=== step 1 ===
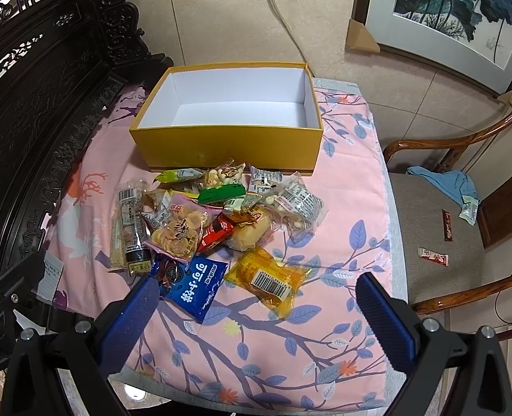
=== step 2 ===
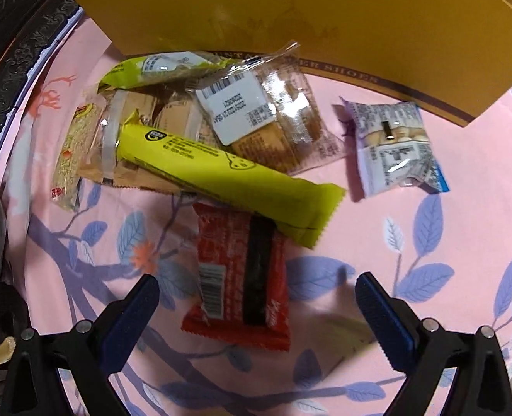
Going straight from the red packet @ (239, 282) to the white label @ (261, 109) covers 0.091 m.
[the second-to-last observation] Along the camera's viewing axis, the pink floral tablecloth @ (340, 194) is 0.420 m out.
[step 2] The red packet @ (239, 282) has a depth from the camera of 0.118 m.
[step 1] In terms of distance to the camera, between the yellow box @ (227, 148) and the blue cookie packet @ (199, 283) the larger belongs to the yellow box.
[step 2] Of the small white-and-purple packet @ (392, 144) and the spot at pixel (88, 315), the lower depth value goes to the small white-and-purple packet @ (392, 144).
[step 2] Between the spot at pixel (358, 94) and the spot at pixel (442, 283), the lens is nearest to the spot at pixel (442, 283).
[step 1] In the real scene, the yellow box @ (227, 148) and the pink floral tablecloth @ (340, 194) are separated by 0.221 m, point to point.
